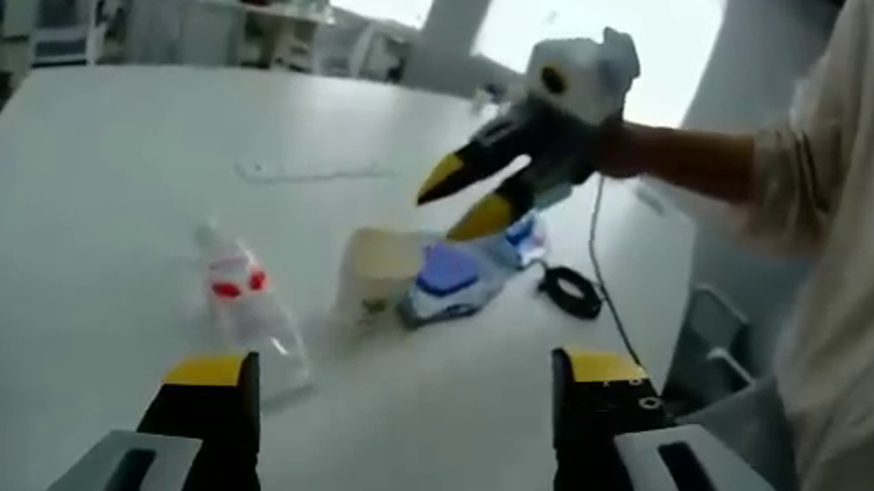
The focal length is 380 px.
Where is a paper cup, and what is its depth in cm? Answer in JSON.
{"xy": [383, 259], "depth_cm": 31.6}
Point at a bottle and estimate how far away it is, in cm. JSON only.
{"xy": [252, 321], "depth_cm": 25.4}
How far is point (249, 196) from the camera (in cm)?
46.6
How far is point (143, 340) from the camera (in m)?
0.237
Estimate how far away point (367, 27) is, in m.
2.962
